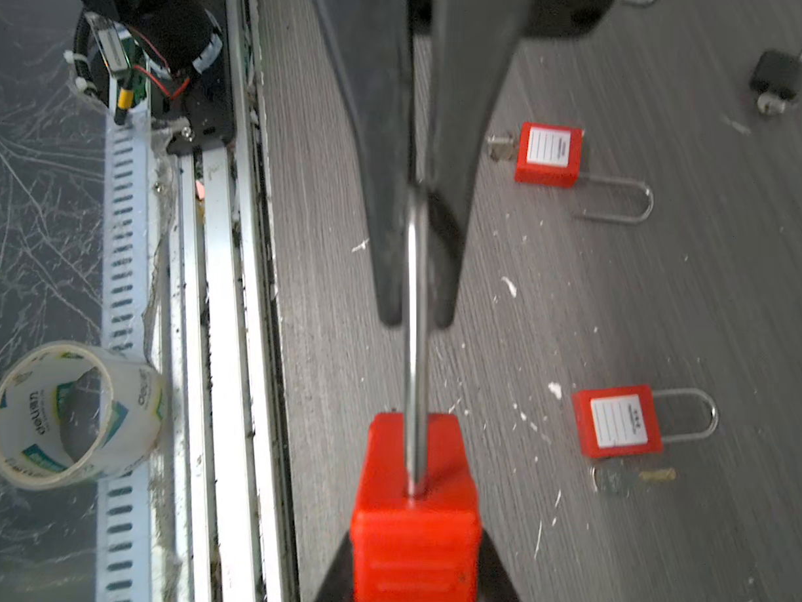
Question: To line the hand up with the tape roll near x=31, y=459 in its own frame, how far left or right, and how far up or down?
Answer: Left by 25.1cm, down by 13.3cm

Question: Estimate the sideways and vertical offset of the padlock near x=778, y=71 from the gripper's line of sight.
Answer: Right by 28.2cm, up by 8.1cm

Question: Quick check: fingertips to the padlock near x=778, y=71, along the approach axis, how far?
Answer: 30.9cm

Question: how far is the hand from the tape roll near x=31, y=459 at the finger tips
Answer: 32.4cm

